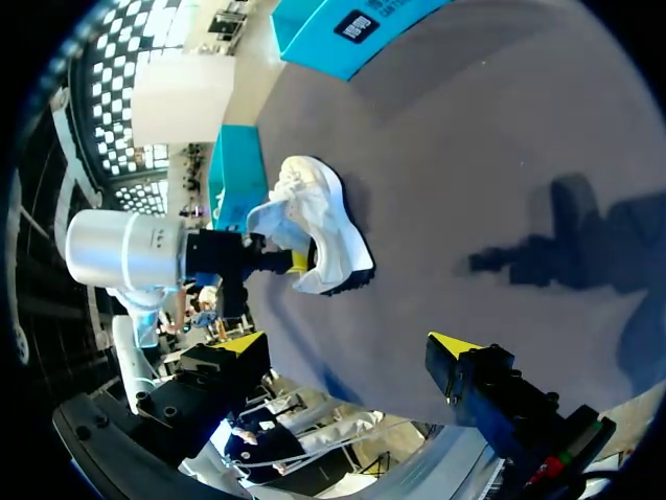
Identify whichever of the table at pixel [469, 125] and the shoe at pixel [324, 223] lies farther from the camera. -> The shoe.
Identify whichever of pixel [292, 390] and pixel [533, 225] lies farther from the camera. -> Pixel [292, 390].
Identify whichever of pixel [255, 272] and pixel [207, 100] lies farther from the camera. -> Pixel [207, 100].
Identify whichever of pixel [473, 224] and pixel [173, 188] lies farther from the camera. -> Pixel [173, 188].
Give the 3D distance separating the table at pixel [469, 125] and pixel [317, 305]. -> 46.4 cm.
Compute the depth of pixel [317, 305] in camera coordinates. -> 50.4 cm.
